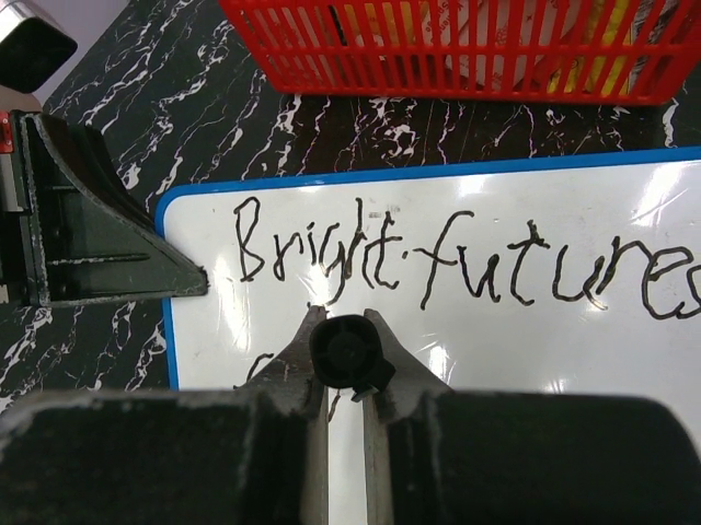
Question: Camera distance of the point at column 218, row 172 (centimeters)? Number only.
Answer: 44.8

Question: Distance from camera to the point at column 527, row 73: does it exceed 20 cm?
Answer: yep

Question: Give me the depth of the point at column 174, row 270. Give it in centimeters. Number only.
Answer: 23.8

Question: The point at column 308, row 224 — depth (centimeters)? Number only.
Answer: 22.3

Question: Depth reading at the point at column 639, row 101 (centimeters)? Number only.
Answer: 35.1

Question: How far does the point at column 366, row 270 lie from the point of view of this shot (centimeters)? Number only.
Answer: 21.7

